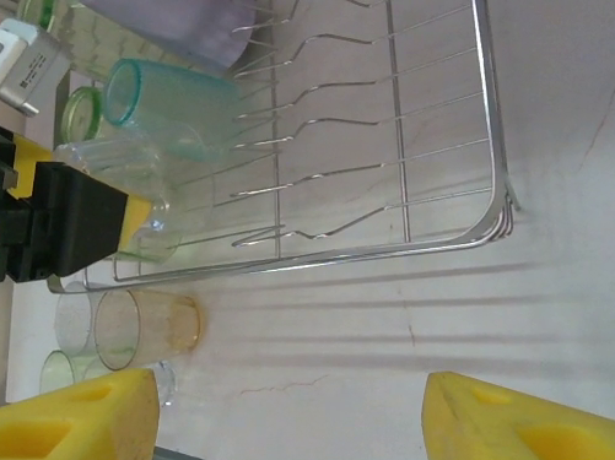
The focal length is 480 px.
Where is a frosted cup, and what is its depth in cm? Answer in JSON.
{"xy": [145, 325], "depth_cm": 40.3}
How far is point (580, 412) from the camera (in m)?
0.07
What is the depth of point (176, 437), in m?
0.47
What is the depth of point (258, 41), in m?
0.45
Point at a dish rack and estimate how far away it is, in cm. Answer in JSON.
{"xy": [368, 156], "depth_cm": 36.3}
